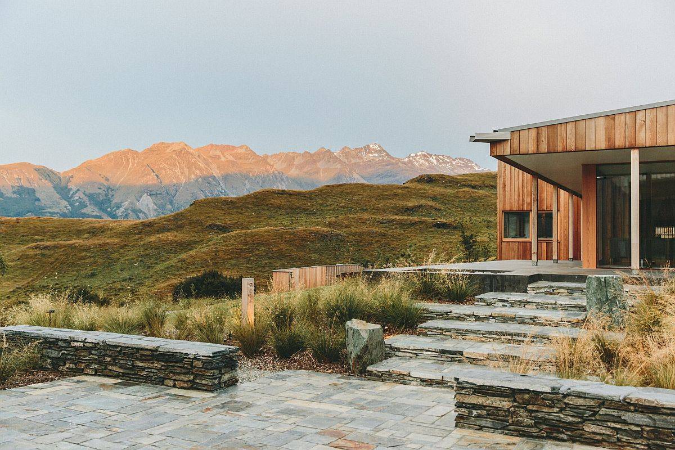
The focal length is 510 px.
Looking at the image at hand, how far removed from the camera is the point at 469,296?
9836 millimetres

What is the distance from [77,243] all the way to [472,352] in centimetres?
4621

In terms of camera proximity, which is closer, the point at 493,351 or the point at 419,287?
the point at 493,351

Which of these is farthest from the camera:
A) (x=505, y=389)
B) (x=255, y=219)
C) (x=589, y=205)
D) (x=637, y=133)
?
(x=255, y=219)

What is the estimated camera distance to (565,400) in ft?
13.1

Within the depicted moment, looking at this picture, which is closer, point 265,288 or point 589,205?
point 589,205

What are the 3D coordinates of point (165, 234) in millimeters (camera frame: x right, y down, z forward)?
(-15906, 908, 47188)

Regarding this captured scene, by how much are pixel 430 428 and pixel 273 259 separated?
34.6 metres

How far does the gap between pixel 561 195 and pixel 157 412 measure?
66.1ft

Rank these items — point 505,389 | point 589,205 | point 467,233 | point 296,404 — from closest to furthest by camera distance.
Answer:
point 505,389
point 296,404
point 589,205
point 467,233

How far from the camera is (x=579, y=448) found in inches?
151

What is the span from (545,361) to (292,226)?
4281cm

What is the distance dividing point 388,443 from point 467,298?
621cm

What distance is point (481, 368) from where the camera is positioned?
6027 millimetres

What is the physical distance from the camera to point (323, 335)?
23.2 feet

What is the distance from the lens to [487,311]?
26.9ft

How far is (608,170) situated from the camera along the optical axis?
12305mm

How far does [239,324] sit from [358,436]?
4.01 m

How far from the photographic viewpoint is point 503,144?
35.7 feet

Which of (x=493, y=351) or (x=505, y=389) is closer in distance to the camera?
(x=505, y=389)

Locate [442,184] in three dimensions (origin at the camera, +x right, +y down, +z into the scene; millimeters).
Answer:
(13640, -5302, 66500)

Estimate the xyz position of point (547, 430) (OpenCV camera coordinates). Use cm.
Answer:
(166, 163, 404)

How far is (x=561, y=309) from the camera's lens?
8.19 metres
